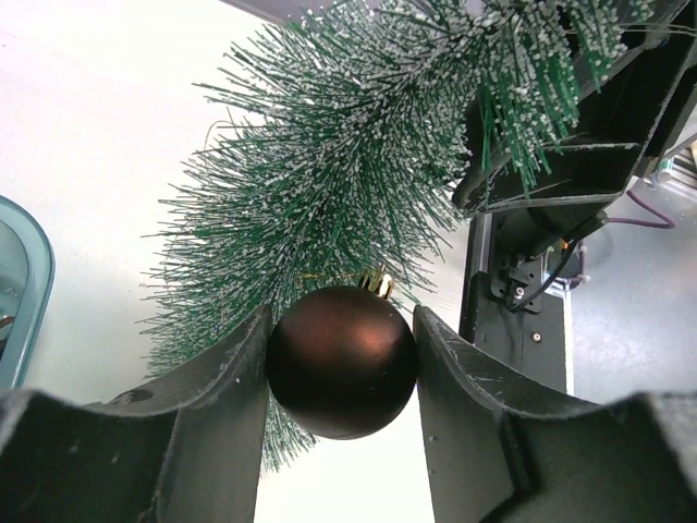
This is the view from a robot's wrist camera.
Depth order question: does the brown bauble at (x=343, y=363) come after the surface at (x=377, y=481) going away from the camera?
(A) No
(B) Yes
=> (A)
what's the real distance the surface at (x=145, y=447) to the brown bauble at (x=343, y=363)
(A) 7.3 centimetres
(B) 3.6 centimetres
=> (A)
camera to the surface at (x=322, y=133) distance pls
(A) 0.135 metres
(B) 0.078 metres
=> (A)
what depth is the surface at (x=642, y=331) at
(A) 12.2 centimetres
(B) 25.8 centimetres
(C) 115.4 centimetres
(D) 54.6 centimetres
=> (D)
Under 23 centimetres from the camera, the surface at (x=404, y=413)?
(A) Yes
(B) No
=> (B)
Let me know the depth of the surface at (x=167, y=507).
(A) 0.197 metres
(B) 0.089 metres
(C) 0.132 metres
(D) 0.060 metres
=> (D)
